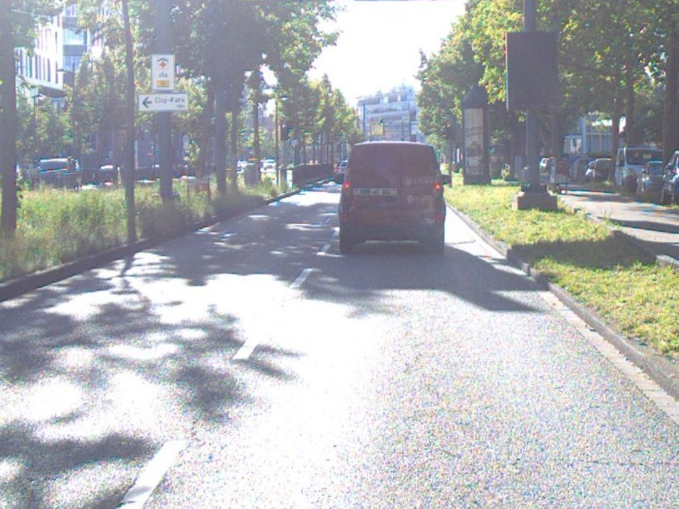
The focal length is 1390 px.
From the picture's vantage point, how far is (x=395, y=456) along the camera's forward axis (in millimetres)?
7301

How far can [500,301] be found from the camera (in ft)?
49.6

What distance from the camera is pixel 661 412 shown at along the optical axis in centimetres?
845

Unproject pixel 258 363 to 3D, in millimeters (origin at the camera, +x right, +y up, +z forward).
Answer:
(-604, -783, 10750)

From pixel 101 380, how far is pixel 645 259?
9994mm

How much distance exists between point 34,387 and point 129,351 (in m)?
1.71

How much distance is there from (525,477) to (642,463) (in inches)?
30.0

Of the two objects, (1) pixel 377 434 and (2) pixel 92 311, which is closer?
(1) pixel 377 434

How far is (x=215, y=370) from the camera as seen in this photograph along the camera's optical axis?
10.3 meters

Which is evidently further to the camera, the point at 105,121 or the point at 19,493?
the point at 105,121

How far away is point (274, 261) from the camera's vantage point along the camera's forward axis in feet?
72.2

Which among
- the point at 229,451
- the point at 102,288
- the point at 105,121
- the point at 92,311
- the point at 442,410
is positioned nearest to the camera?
the point at 229,451

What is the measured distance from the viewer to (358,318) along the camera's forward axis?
13910mm

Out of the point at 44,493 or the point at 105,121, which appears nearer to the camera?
the point at 44,493

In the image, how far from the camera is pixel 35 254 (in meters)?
17.9

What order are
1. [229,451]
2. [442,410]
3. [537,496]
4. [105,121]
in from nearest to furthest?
[537,496]
[229,451]
[442,410]
[105,121]

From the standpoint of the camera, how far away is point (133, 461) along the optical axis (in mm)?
7301

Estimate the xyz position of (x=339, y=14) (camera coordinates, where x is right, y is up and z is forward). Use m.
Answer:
(0.01, 6.71, 40.44)

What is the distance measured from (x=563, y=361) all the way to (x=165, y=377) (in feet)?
9.95

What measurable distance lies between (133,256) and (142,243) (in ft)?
4.47

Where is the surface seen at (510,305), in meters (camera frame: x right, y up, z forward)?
(1.84, -0.52, 14.92)

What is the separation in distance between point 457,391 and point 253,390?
136 centimetres

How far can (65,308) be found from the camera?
587 inches
